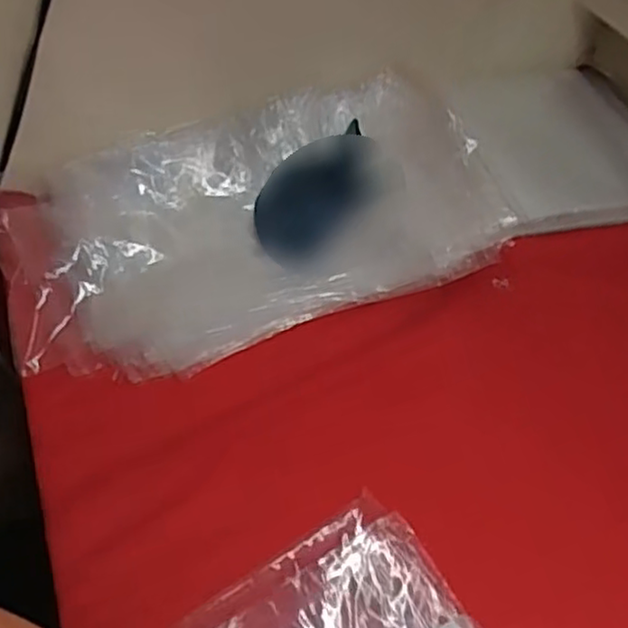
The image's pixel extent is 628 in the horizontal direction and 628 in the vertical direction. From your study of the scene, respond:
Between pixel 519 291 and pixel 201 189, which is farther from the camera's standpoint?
pixel 201 189

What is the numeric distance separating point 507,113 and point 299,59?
0.307m

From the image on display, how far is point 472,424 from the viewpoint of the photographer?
61.7cm

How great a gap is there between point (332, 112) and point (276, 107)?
6.3cm

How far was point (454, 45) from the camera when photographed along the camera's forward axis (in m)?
0.929

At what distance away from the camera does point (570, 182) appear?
3.251 feet

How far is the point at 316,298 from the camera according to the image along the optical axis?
0.680 m

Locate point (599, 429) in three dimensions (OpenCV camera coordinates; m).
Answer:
(0.262, 0.106, 0.635)

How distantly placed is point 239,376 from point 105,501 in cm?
15.2

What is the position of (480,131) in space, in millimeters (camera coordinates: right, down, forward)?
(237, -260, 985)

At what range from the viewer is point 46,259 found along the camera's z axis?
0.686 metres

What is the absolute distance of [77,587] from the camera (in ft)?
1.747

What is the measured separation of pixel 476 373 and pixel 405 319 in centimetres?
8.5

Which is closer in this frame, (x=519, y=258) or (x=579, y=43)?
(x=519, y=258)

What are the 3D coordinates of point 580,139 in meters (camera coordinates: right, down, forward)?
(0.381, -0.250, 0.985)

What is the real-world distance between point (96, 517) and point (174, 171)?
382mm

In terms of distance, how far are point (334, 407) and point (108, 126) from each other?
1.658ft

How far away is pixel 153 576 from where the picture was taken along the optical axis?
539 millimetres

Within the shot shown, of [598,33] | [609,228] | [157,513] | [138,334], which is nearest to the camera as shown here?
[157,513]

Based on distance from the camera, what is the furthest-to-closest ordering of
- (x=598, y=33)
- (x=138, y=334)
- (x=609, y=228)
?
(x=598, y=33) > (x=609, y=228) > (x=138, y=334)

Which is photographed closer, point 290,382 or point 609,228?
point 290,382

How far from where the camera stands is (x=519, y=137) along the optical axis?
99.2 cm

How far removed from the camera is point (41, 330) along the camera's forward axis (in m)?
0.650
